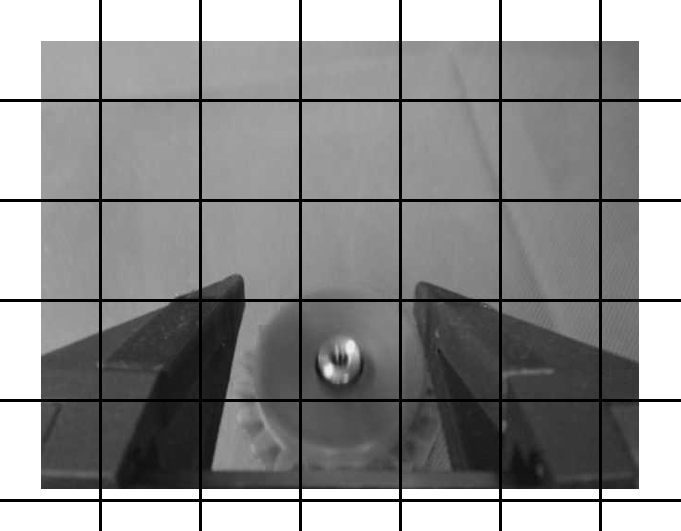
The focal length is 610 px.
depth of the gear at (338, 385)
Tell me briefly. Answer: 168 mm.
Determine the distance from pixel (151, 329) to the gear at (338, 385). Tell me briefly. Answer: Estimated: 69 mm.
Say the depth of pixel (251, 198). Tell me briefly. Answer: About 254 mm from the camera.
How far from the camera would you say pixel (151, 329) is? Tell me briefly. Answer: About 111 mm from the camera.
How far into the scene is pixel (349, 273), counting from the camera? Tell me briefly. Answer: Estimated at 236 mm.
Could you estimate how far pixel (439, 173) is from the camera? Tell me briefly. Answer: 257 mm or so.
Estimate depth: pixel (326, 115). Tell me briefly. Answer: Approximately 275 mm.
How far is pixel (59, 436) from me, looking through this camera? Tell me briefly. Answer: Its depth is about 79 mm.
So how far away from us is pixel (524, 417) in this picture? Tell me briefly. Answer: I'd say 92 mm.
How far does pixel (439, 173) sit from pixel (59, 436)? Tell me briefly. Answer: Somewhere around 205 mm.
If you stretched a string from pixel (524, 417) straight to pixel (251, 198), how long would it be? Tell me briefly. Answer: That's roughly 182 mm.
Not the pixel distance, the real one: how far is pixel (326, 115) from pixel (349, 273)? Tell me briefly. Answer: roughly 82 mm
